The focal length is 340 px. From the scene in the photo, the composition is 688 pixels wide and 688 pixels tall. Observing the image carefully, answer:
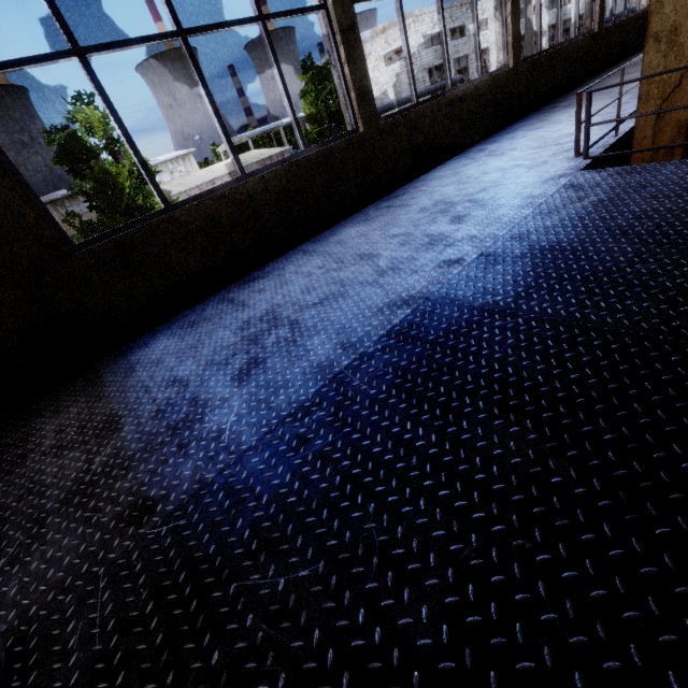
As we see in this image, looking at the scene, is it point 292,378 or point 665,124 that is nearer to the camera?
point 292,378

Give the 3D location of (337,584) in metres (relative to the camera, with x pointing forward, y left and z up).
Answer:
(1.07, 0.02, -0.75)

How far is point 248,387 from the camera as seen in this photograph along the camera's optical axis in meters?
2.13

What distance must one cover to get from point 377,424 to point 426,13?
149 feet

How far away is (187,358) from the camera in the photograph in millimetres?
2746

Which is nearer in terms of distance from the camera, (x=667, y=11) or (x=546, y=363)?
(x=546, y=363)

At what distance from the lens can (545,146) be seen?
15.1ft

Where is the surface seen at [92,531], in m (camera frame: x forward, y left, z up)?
(1.57, 1.14, -0.85)

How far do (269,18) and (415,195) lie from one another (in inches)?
98.2

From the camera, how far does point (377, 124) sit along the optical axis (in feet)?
15.7

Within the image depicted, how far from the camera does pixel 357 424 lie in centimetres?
159

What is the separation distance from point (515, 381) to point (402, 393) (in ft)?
1.64

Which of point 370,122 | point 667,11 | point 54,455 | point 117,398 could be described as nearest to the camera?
point 54,455

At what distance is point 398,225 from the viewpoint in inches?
151

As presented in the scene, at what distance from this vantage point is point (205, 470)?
1.66 meters

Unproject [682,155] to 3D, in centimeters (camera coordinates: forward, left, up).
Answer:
(371, -365, 204)

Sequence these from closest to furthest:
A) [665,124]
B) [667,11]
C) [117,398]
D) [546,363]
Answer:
[546,363] < [117,398] < [667,11] < [665,124]

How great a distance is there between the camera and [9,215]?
2725 millimetres

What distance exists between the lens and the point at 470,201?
12.2 ft

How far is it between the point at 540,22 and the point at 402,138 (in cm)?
472

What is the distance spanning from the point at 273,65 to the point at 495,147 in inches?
144

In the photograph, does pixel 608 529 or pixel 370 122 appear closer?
pixel 608 529

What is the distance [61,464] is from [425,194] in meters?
4.63
